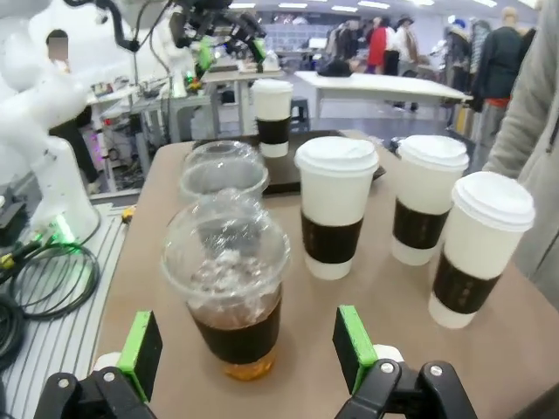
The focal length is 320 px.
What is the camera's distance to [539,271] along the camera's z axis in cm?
37.1

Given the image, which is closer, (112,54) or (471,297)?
(471,297)

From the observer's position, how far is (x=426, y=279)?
0.39m

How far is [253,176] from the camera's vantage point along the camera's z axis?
0.31m

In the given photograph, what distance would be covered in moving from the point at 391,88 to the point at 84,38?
7.267 ft

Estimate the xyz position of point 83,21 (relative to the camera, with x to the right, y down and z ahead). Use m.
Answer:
(-1.540, -1.535, 1.780)

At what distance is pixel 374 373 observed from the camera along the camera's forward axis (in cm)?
8.4

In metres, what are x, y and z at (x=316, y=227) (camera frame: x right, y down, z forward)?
(0.041, 0.011, 0.350)

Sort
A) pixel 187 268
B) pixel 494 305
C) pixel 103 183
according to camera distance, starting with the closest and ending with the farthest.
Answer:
1. pixel 187 268
2. pixel 494 305
3. pixel 103 183

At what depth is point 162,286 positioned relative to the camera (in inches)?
15.04

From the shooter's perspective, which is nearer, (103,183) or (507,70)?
(507,70)

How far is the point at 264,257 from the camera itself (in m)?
0.19

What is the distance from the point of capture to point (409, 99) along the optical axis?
1.77 meters

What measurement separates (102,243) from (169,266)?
0.61 metres

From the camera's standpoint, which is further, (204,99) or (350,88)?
(204,99)

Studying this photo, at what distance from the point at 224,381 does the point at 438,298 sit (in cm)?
24.3

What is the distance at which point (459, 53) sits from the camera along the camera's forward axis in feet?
10.67

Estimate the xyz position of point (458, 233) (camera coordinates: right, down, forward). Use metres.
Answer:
(0.169, 0.015, 0.265)

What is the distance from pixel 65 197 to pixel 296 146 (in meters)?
0.58

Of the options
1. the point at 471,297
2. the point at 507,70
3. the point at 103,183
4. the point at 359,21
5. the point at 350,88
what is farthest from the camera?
the point at 359,21

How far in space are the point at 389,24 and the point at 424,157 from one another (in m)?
6.27

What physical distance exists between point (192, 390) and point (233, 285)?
161 mm

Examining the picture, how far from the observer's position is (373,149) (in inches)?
12.50
